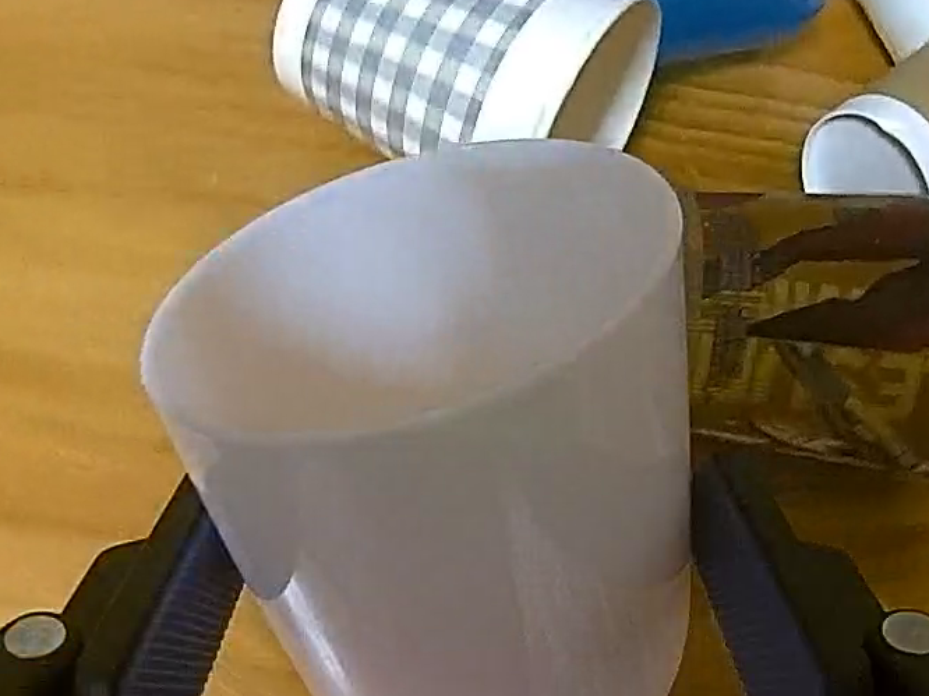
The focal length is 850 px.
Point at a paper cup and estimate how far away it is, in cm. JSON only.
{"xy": [421, 45], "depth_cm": 19.0}
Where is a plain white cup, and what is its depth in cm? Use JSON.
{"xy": [437, 600], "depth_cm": 7.7}
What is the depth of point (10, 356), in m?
0.181
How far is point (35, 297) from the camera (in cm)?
19.1
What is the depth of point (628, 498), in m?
0.085
